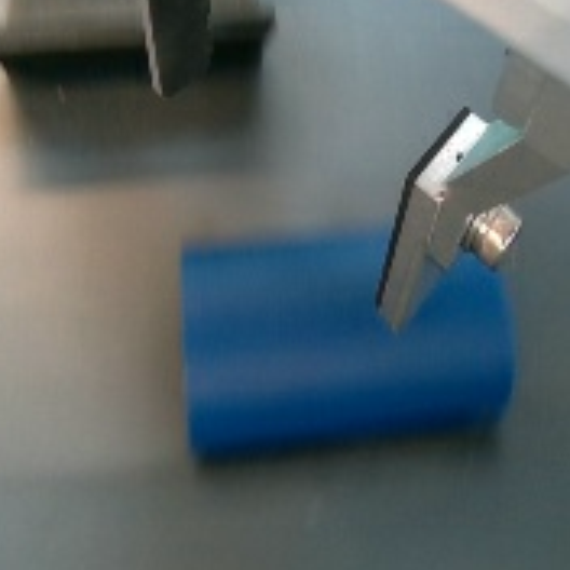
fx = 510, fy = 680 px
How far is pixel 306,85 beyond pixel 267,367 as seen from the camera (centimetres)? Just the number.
8.7
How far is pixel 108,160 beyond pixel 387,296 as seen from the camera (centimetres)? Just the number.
6.9
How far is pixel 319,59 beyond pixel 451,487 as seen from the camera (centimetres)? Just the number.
7.0
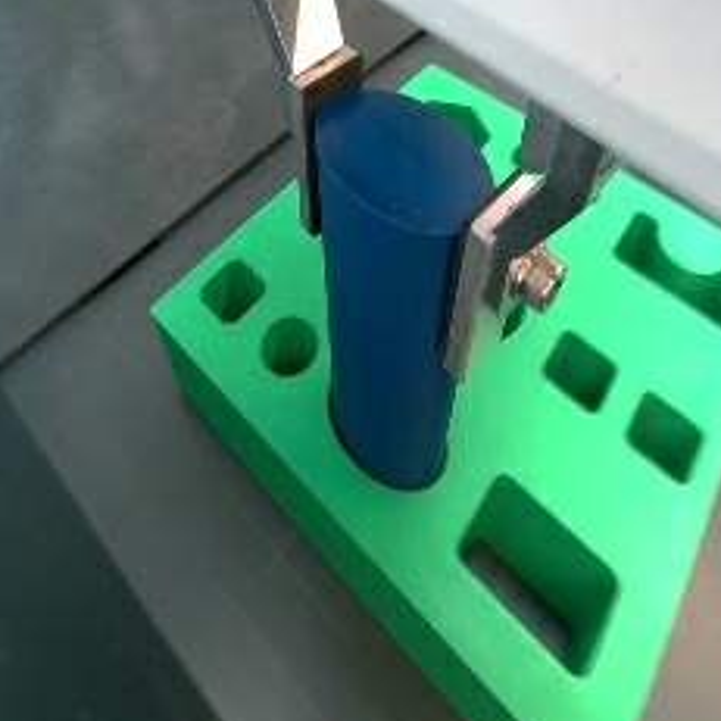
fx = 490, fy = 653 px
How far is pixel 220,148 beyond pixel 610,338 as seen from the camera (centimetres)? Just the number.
12.1
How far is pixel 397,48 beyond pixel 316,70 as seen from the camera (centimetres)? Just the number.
30.4
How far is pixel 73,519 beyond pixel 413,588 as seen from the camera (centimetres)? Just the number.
5.1
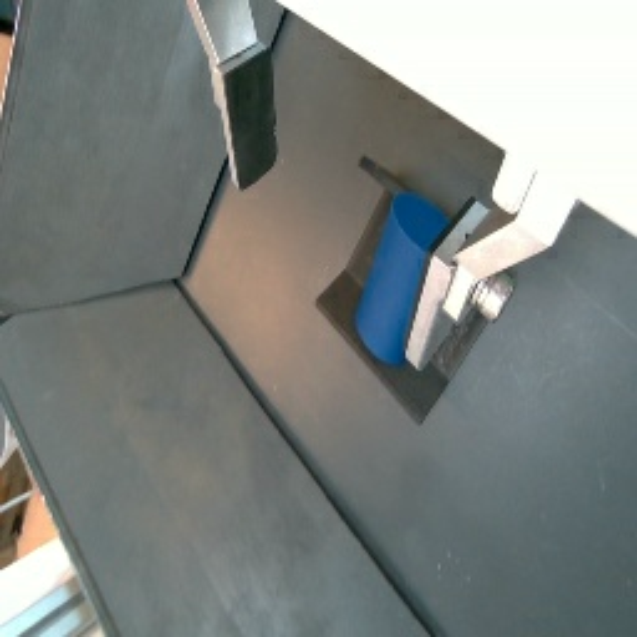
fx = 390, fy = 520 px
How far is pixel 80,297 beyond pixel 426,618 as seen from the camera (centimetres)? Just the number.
11.8
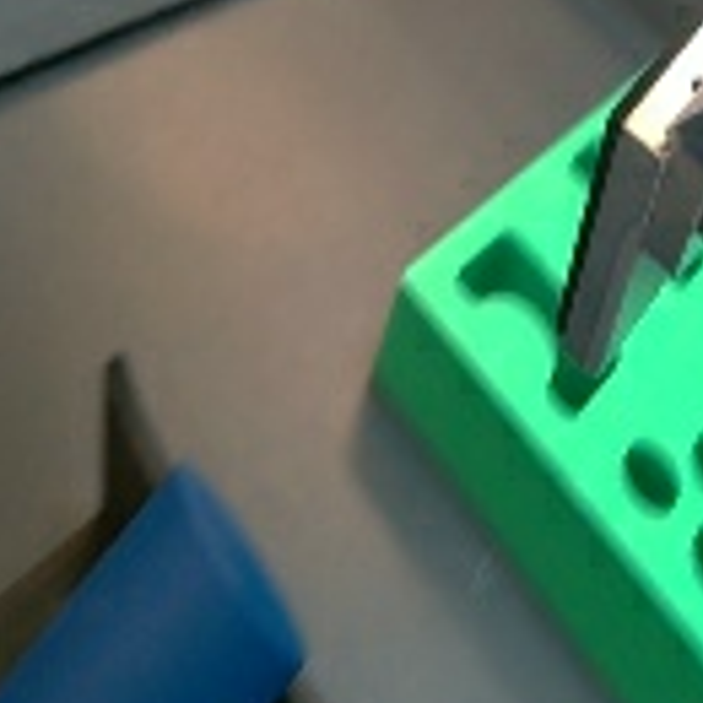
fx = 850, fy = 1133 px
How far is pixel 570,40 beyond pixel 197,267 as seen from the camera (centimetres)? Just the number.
14.7
